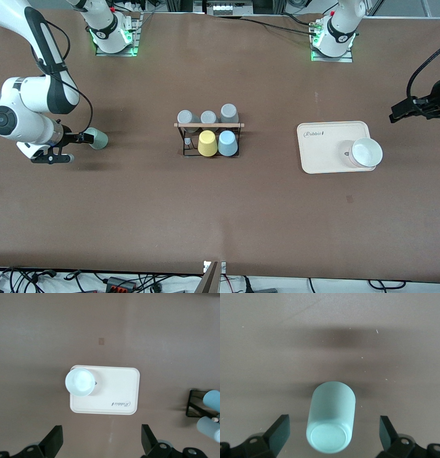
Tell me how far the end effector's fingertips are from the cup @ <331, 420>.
Distance is 14 mm.
